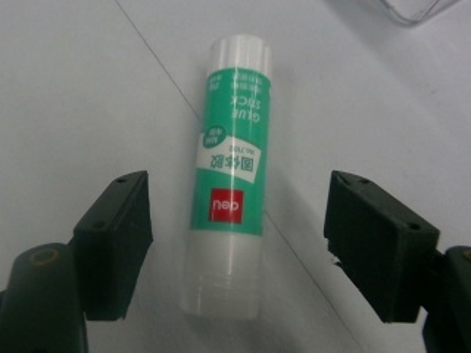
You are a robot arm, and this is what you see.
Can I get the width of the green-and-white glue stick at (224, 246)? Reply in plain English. The width of the green-and-white glue stick at (224, 246) is 0.9 inches.
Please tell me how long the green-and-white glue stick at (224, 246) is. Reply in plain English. The longest side of the green-and-white glue stick at (224, 246) is approximately 3.7 inches.
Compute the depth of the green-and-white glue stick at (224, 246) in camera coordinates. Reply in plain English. From the viewpoint of this photo, the green-and-white glue stick at (224, 246) is 3.8 inches away.
